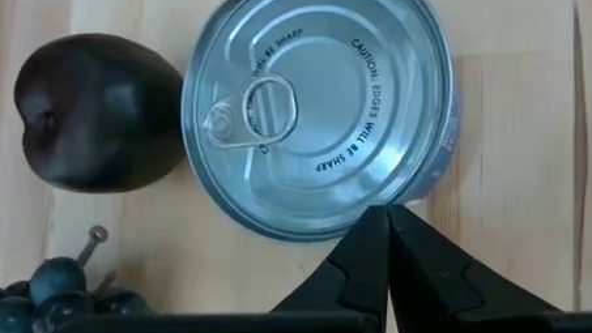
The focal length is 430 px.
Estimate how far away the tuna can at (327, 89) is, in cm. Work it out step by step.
Actual span: about 8.5 cm
Edge pixels: (188, 156), (443, 34)
Span in pixels = sqrt((443 - 188)^2 + (156 - 34)^2) = 283 px
Distance = focal length * actual span / span in pixels = 430 * 8.5 / 283 = 12.9 cm
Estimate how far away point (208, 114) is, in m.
0.133
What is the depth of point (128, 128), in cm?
13.7
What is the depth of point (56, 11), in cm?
21.1
